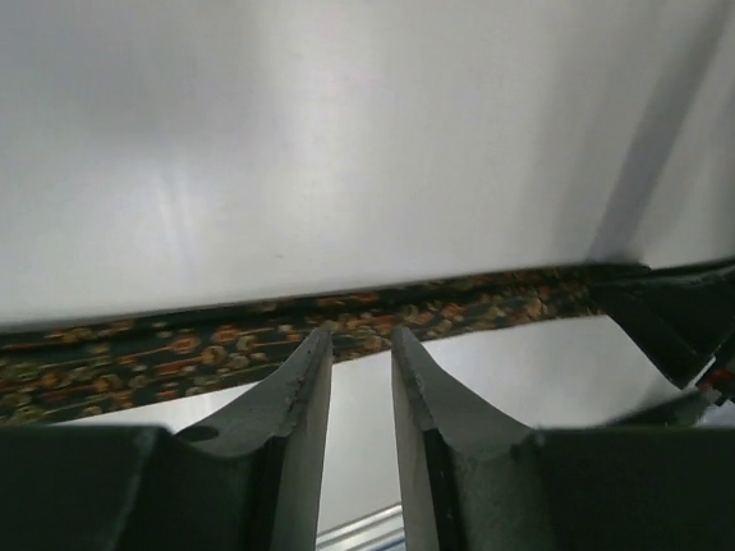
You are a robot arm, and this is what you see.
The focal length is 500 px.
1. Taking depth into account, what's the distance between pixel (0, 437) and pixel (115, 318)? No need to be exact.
186 mm
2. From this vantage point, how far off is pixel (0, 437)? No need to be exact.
33 mm
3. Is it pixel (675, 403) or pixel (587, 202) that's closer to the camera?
pixel (587, 202)
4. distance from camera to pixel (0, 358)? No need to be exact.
184 mm
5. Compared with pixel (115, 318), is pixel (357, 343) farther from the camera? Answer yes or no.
yes
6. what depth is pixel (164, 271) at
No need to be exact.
199 mm
